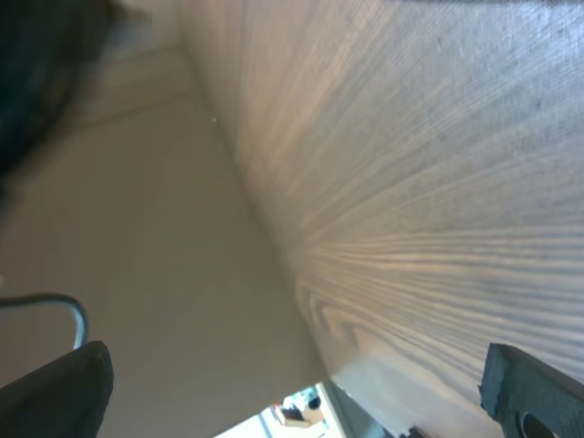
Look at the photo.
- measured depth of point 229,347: 0.79 m
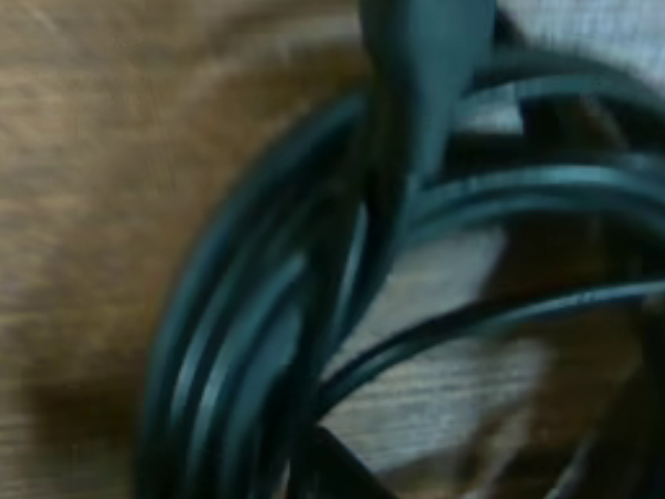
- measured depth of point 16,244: 0.10 m
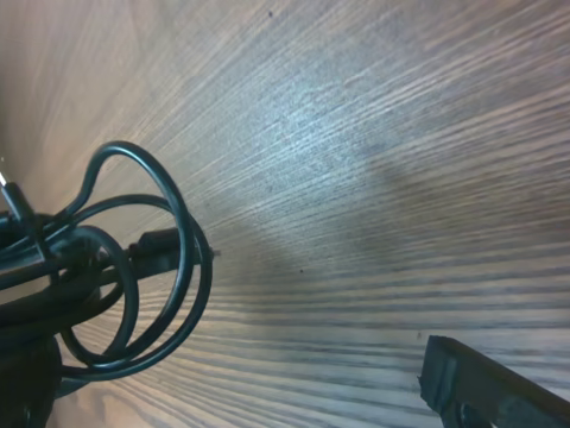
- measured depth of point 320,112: 0.17 m
